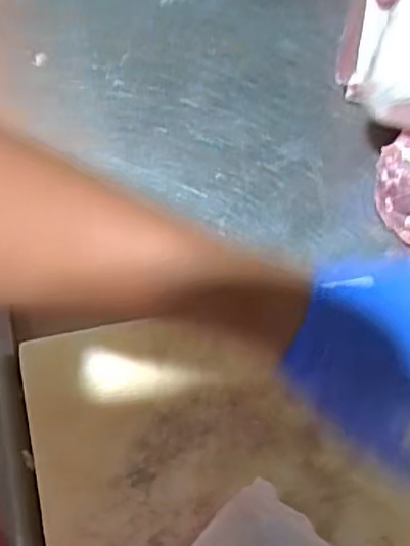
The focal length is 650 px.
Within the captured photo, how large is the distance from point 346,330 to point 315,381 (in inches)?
1.10

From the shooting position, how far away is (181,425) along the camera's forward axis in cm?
51.0

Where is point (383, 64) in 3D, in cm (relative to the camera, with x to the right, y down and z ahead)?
(14.4, -16.4, 57.1)

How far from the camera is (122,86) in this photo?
25.94 inches

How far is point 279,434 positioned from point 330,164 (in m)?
0.25

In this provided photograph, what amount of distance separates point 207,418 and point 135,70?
35.5 cm

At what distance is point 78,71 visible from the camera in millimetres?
670

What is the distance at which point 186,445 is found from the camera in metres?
0.51

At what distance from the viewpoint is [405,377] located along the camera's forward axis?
32.3cm

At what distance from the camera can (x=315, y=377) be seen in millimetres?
307

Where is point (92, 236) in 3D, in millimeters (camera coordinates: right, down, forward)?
(-51, -15, 300)

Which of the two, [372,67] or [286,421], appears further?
[372,67]

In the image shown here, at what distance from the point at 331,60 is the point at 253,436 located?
14.94 inches

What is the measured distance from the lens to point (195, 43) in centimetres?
69.1

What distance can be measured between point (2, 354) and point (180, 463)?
0.17 metres

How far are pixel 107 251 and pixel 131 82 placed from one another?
40.0 centimetres

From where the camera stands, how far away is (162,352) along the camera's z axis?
1.751 feet

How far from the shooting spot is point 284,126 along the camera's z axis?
65.1 cm

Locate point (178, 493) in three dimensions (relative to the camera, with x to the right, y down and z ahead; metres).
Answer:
(-0.021, 0.173, 0.493)
